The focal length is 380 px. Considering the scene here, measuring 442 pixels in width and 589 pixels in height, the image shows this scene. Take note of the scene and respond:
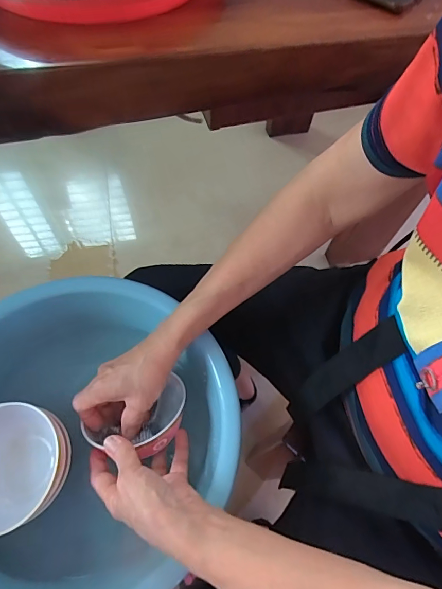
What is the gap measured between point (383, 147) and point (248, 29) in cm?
20.3

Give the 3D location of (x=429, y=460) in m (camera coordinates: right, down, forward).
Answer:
(0.157, 0.124, 0.292)

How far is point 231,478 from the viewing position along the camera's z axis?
0.356 m

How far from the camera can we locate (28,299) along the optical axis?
0.427 metres

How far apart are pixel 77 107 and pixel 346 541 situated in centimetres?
49.1

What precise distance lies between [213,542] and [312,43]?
1.485 ft

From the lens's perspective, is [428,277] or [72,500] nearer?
[428,277]

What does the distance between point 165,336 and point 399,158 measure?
0.258m

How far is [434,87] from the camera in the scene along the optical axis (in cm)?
24.0

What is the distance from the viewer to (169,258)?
4.313 ft

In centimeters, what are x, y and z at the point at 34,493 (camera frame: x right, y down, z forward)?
(-19.1, 20.3, 40.1)

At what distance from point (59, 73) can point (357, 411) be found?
422mm

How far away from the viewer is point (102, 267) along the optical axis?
1.058 m

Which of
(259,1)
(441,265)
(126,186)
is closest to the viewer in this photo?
(441,265)

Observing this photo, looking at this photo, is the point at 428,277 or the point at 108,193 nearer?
the point at 428,277

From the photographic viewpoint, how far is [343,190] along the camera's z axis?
332 millimetres

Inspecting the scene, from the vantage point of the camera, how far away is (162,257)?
1.298 metres

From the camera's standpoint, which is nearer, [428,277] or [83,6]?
[428,277]

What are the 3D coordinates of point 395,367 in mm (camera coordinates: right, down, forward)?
(143, 59, 316)

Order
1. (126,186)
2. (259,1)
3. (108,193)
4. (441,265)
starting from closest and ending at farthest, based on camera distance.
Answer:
(441,265) < (259,1) < (126,186) < (108,193)

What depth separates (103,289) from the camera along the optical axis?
441mm

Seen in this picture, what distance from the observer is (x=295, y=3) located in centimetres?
40.6

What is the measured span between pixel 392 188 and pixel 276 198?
0.102 metres
